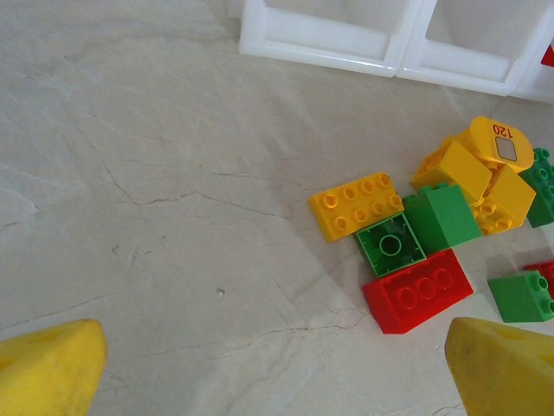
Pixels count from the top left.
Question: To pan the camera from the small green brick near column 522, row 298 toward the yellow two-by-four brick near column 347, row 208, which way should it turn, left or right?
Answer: Left

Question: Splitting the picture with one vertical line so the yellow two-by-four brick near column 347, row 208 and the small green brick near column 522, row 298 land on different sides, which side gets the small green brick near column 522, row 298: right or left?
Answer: Right

